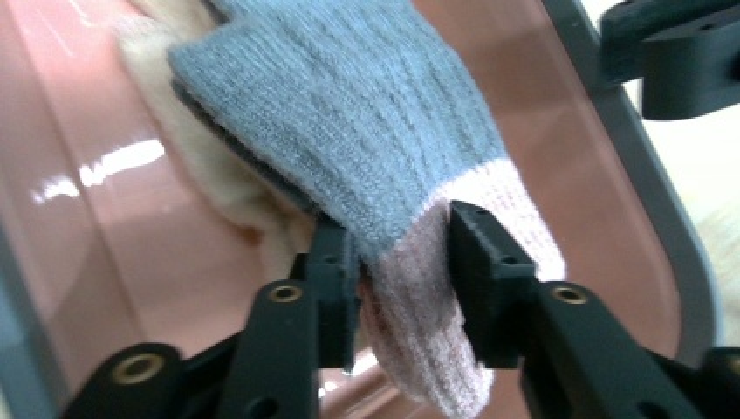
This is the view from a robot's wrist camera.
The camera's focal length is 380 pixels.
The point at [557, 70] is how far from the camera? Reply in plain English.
From the lens, the point at [557, 70] is about 16.2 cm away.

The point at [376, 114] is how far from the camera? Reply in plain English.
From the lens, the point at [376, 114] is about 10.0 cm away.

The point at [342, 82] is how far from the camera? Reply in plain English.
From the lens, the point at [342, 82] is about 10.0 cm away.

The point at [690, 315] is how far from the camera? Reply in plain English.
From the lens, the point at [690, 315] is about 14.6 cm away.

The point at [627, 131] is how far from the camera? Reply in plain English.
From the lens, the point at [627, 131] is about 15.0 cm away.

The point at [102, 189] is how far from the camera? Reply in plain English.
From the lens, the point at [102, 189] is about 14.3 cm away.

